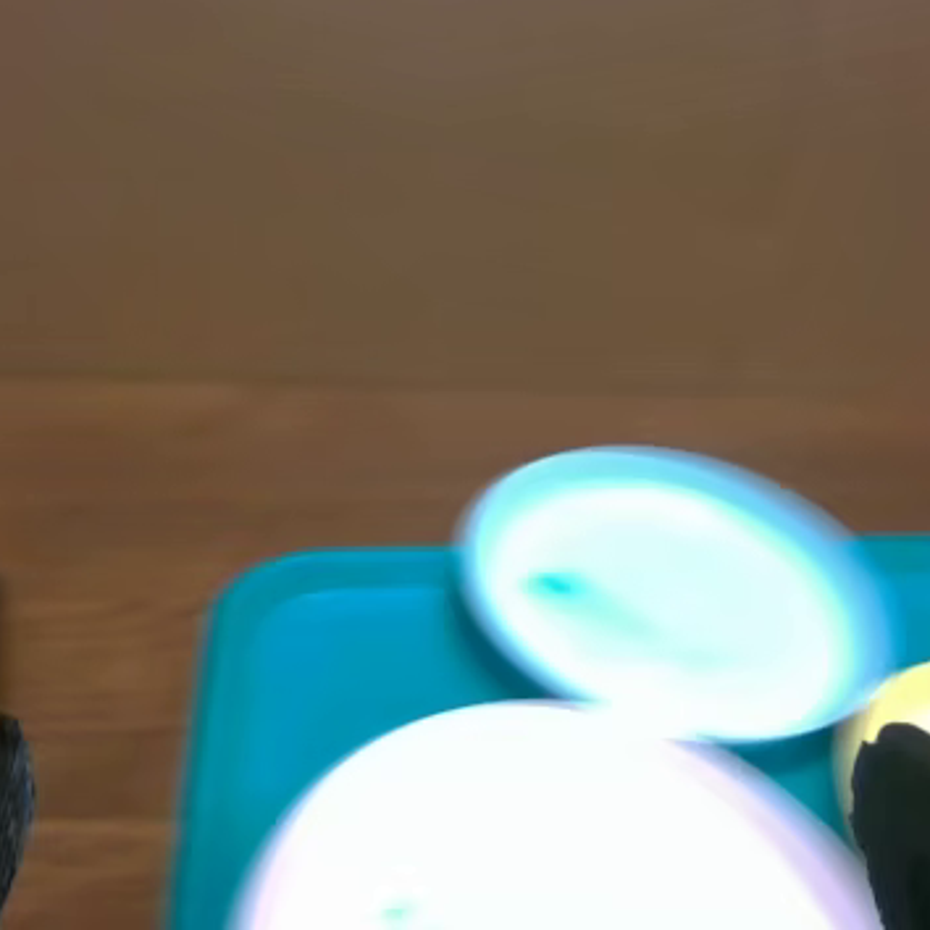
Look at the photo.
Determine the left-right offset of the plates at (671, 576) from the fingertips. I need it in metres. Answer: Right by 0.108 metres.
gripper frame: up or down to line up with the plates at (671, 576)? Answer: Down.
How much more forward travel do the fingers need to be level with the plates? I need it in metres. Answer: 0.275 metres.
